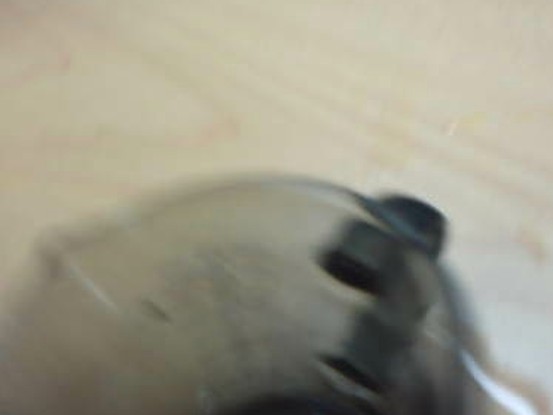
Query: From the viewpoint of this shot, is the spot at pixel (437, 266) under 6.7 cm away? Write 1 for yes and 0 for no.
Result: 0
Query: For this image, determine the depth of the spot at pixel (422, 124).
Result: 19.1 cm
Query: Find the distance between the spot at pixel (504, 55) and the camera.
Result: 20.6 cm
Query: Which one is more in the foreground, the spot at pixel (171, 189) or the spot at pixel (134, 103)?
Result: the spot at pixel (171, 189)
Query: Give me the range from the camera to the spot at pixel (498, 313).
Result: 14.9 cm
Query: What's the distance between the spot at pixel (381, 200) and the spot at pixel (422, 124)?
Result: 3.2 cm
